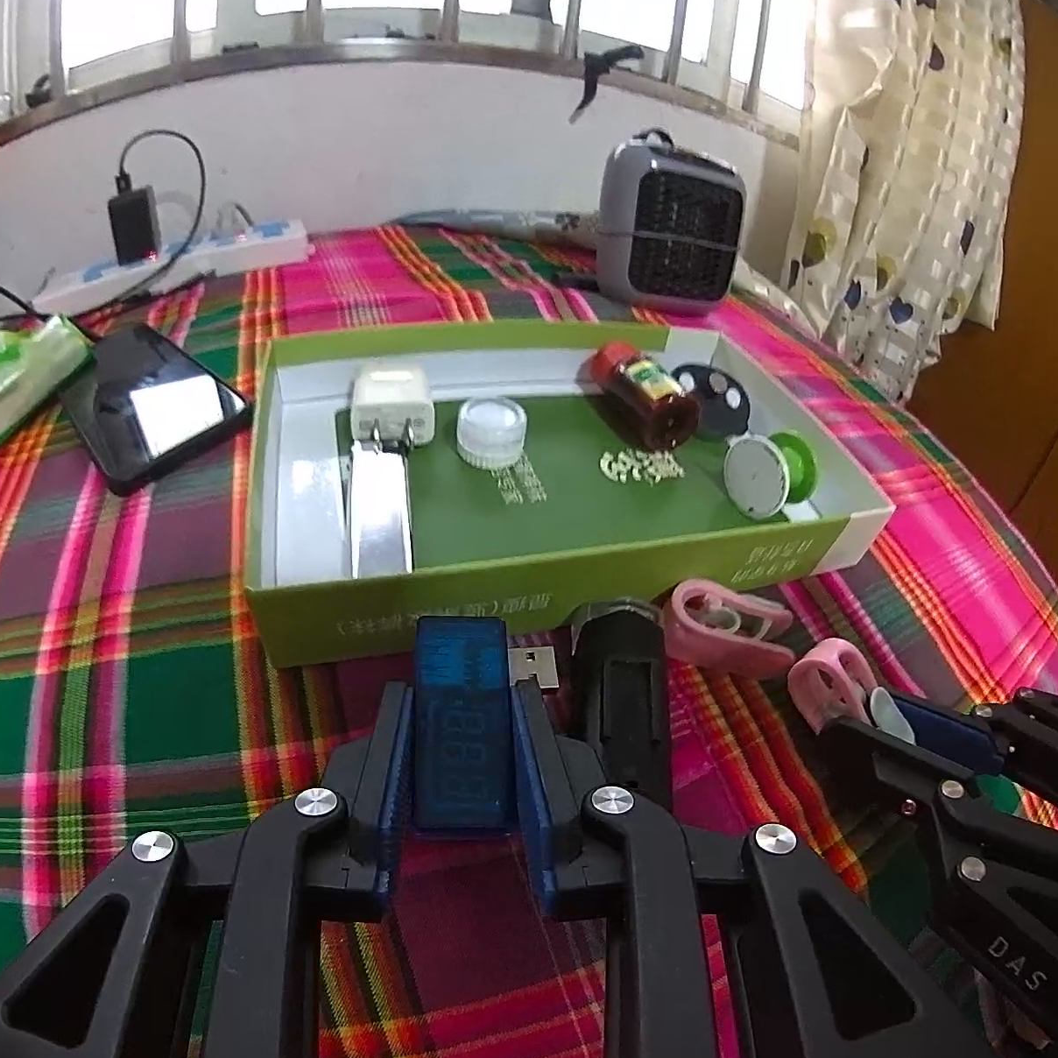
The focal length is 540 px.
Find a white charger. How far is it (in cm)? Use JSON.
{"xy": [391, 398], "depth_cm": 20.3}
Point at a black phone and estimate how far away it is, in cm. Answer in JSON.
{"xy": [143, 411], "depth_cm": 22.2}
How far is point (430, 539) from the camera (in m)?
0.186
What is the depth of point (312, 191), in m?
0.455
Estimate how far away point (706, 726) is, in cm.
14.5
